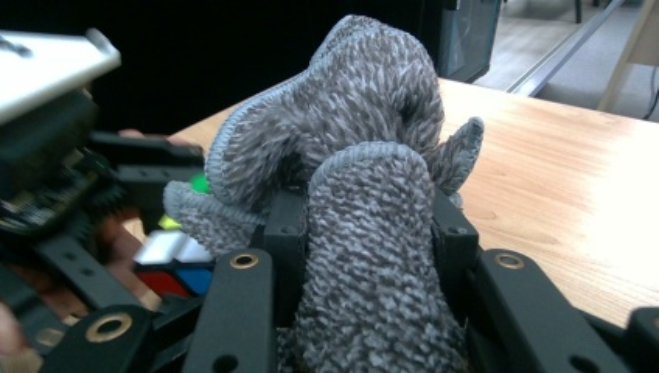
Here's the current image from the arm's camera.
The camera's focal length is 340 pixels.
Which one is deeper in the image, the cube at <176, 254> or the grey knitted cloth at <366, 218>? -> the cube
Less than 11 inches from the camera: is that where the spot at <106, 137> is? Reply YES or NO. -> YES
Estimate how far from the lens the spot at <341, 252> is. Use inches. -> 2.9 inches
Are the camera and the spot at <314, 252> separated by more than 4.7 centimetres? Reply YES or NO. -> YES
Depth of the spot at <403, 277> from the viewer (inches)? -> 2.7 inches
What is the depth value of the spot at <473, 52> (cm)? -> 172.5 centimetres
